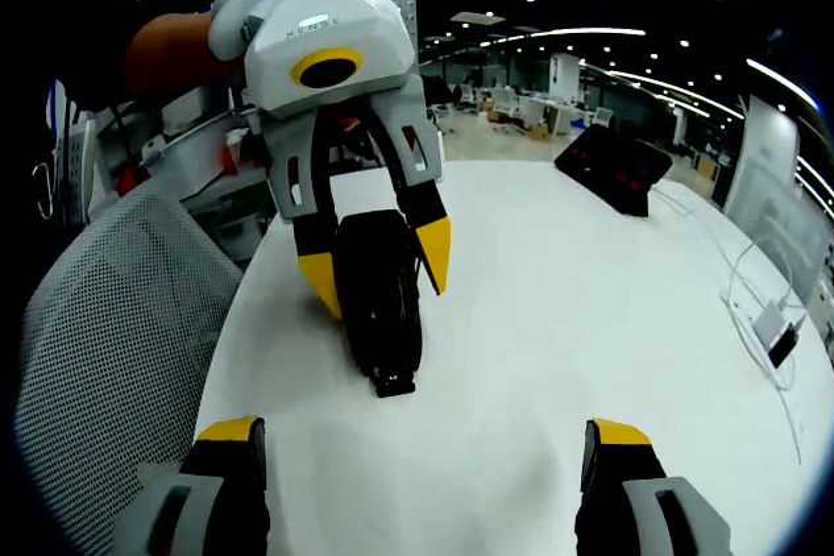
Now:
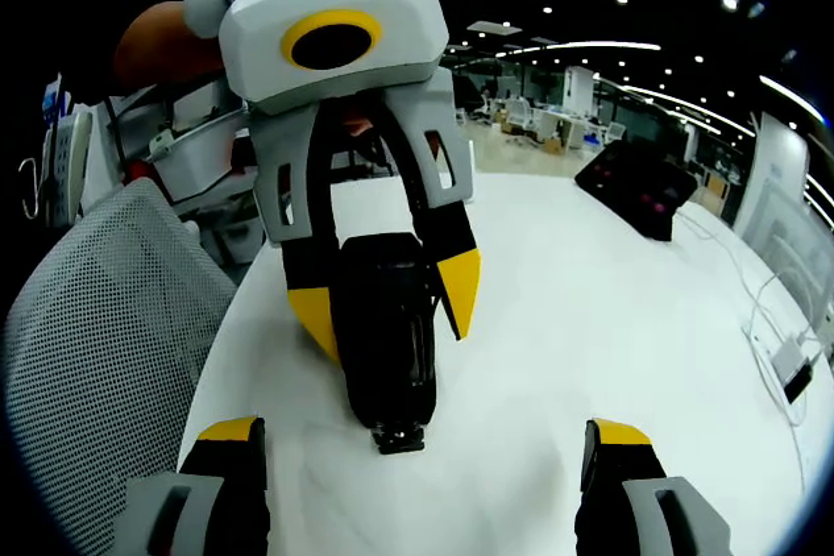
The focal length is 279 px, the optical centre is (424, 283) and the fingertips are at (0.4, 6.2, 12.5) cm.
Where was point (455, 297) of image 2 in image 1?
[432, 257]
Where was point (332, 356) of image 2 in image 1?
[335, 311]
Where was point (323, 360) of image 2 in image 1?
[325, 329]
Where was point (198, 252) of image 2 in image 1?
[205, 245]
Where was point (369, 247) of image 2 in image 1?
[363, 221]
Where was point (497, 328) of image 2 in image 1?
[478, 304]
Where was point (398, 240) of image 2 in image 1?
[386, 215]
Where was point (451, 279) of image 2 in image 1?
[428, 242]
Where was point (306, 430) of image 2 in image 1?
[310, 394]
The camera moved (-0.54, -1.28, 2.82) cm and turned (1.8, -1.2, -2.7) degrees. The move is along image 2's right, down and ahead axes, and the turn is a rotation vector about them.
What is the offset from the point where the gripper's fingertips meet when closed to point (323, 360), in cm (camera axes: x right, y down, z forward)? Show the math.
Match in image 1: (325, 329)
Lens distortion: too large to triangulate
Depth ≈ 18.1 cm
Right of the camera ≈ -7.0 cm
Down from the camera ≈ 5.3 cm
From the fingertips = (right, down, depth) - fingertips = (-7.0, 5.3, 18.1) - (0.4, 6.2, 12.5) = (-7.4, -0.9, 5.6) cm
Between the fingers? no
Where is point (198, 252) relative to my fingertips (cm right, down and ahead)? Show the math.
Match in image 1: (205, 245)
Lens distortion: too large to triangulate
Depth ≈ 21.6 cm
Right of the camera ≈ -23.1 cm
Down from the camera ≈ -3.2 cm
From the fingertips = (right, down, depth) - fingertips = (-23.1, -3.2, 21.6) - (0.4, 6.2, 12.5) = (-23.5, -9.4, 9.1) cm
Between the fingers? no
